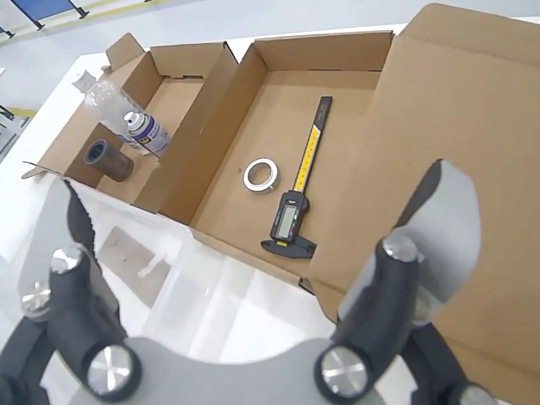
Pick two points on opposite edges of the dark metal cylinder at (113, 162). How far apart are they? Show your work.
Physical size ≈ 8.7 cm
Edges: (89, 148), (130, 173)
Apparent size = √((130 - 89)² + (173 - 148)²) = 48 px
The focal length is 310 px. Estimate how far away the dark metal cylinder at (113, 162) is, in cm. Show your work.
Depth = focal length · physical size / apparent size = 310 · 8.7 / 48 = 56.2 cm
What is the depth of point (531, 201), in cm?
26.2
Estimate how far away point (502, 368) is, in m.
0.210
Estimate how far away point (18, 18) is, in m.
4.861
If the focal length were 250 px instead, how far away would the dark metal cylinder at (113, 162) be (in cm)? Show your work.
Depth = focal length · physical size / apparent size = 250 · 8.7 / 48 = 45.3 cm
